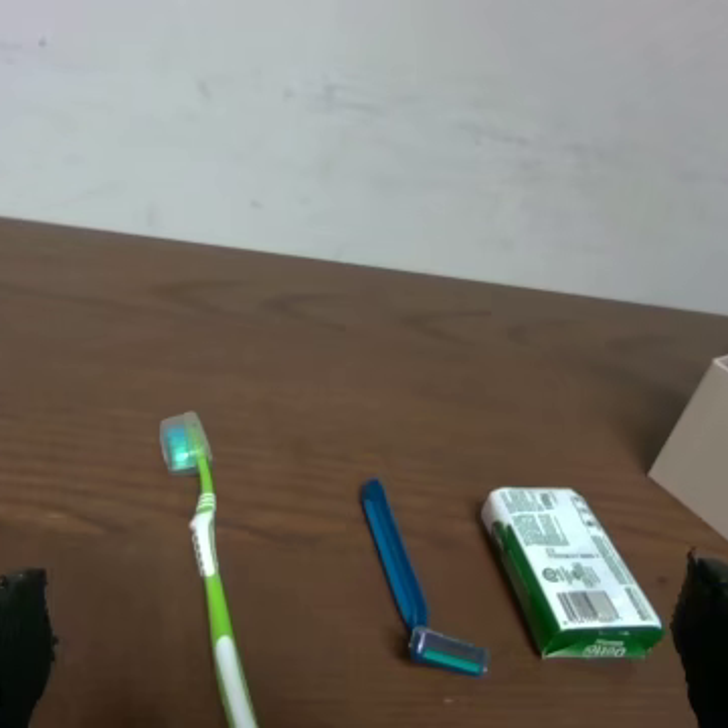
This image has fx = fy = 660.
Suppose the image were accidentally flipped top-to-bottom. On which side of centre would the green toothbrush located at (187, 451) then be, left or right?
left
Would shifting the gripper slightly leftward, as seen by the camera, bring it nearer to the green toothbrush located at (187, 451)?
yes
If only the right half of the picture were blacked out, would the small green box located at (591, 615) be mostly blacked out too?
yes
